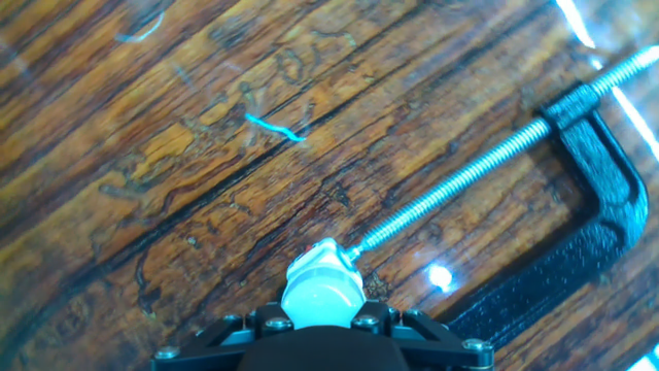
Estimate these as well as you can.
What's the distance to the surface at [557, 17] from the camera position?
A) 0.182 m
B) 0.659 m
C) 1.252 m
D) 0.346 m
D
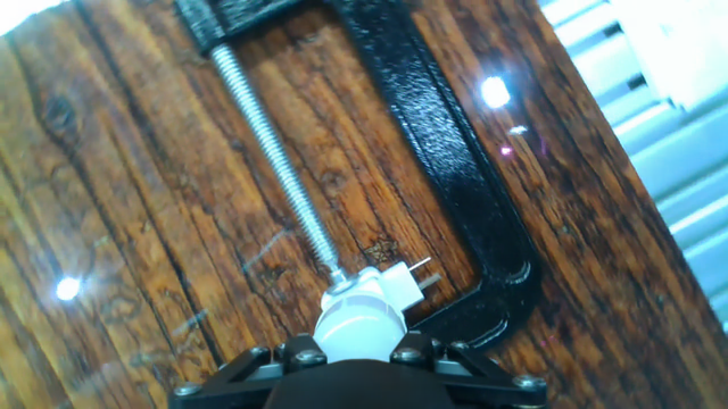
What's the distance to the surface at [579, 376] from the camera position?
A) 0.185 m
B) 0.710 m
C) 0.362 m
C
